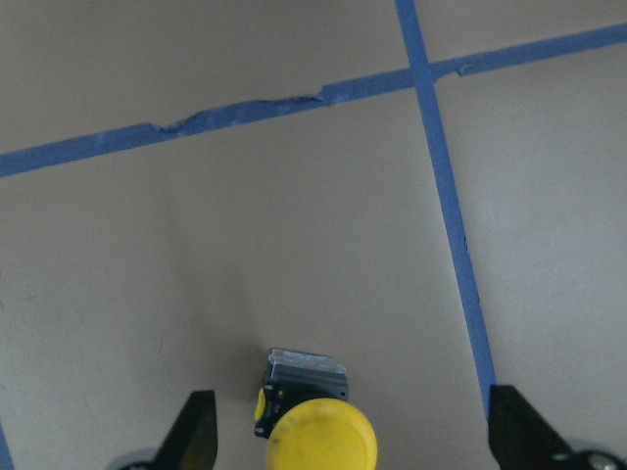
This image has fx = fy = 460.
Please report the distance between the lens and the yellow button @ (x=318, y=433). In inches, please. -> 6 in.
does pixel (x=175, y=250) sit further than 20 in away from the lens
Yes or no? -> No.
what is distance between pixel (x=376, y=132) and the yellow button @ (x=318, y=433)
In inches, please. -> 6 in.
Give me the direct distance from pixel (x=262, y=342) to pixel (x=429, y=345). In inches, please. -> 3 in.
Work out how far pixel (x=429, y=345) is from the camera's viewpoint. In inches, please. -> 9 in.
